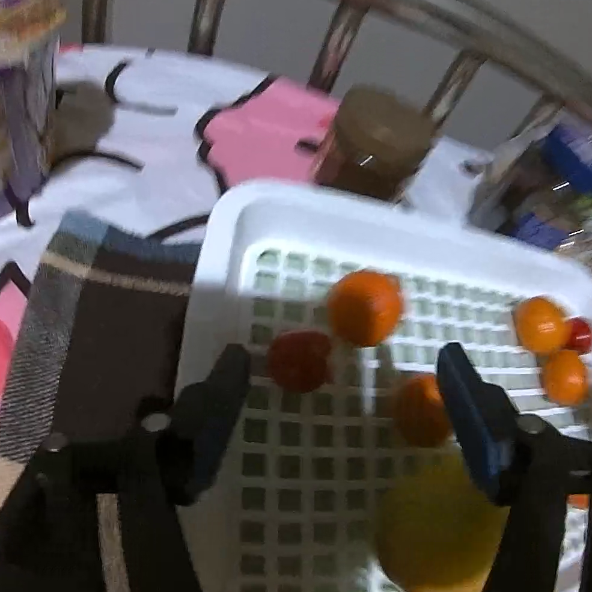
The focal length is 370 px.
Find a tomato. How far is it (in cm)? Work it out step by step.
Location: (300, 360)
Edge pixels: (266, 362), (330, 362)
Size in pixels = 330 - 266 = 64 px
True size ≈ 2.7 cm
Depth = focal length × true size / size in pixels = 370 × 2.7 / 64 = 15.6 cm
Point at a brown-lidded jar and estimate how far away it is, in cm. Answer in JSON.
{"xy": [378, 147], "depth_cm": 22.3}
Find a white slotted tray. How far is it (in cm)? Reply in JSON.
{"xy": [240, 225], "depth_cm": 18.4}
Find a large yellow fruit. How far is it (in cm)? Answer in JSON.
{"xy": [438, 526], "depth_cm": 9.2}
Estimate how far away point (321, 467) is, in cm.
14.6
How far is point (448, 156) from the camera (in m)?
0.376
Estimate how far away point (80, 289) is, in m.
0.154
